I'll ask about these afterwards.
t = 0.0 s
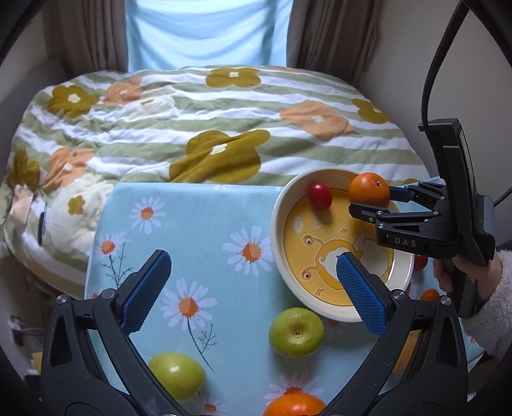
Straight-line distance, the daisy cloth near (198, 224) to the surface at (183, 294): 8.7 centimetres.
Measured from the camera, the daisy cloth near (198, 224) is 23.4 centimetres away.
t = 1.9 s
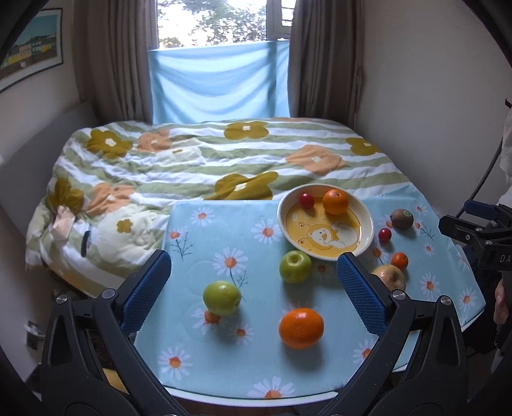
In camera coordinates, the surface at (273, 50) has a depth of 121.9 centimetres.
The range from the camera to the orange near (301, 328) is 20.2 centimetres.
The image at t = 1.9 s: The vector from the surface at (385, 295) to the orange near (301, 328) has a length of 18.5 centimetres.
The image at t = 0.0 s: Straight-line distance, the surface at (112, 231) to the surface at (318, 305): 26.5 centimetres.
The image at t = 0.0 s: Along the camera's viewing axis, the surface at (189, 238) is 22.3 centimetres out.
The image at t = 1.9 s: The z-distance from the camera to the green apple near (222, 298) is 23.8 centimetres.
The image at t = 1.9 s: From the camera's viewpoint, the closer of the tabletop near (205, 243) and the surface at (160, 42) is the tabletop near (205, 243).
